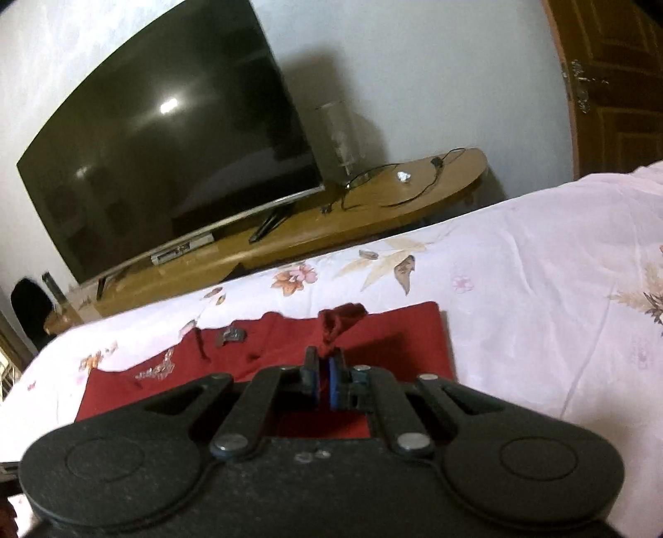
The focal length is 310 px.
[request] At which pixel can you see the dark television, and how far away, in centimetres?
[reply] (165, 157), 77.0 centimeters
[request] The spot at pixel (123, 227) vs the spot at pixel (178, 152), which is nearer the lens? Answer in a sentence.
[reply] From the camera's viewpoint, the closer of the spot at pixel (123, 227) and the spot at pixel (178, 152) is the spot at pixel (178, 152).
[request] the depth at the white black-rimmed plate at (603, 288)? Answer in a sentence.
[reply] I can't answer that: there isn't a white black-rimmed plate in the photo.
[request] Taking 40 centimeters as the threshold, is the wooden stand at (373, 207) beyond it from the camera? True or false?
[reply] True.
